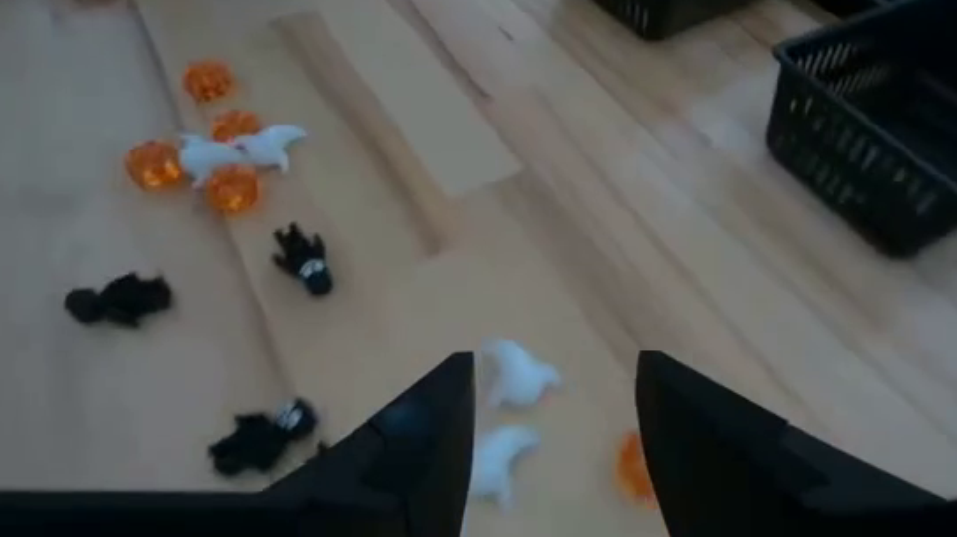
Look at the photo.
**If the camera pans right, does the orange pumpkin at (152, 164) leave the frame later or earlier than whatever is at the centre right now?**
earlier

**Should someone behind the camera, looking the same way, grab the orange pumpkin with their right or left hand to avoid reaching across their body?**
left

